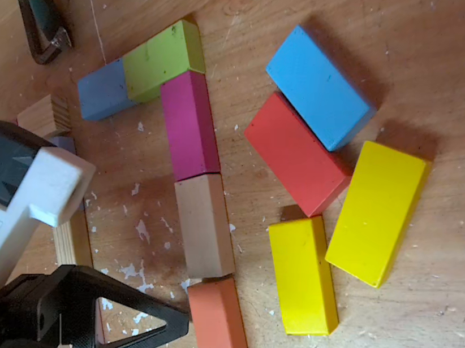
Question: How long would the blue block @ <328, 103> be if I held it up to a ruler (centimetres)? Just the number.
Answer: 6.1

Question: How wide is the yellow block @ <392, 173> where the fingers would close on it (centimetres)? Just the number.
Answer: 3.1

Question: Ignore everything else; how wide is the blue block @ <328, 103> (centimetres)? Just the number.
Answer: 2.8

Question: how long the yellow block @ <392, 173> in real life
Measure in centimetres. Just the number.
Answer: 5.9

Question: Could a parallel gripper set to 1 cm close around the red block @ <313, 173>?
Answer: No

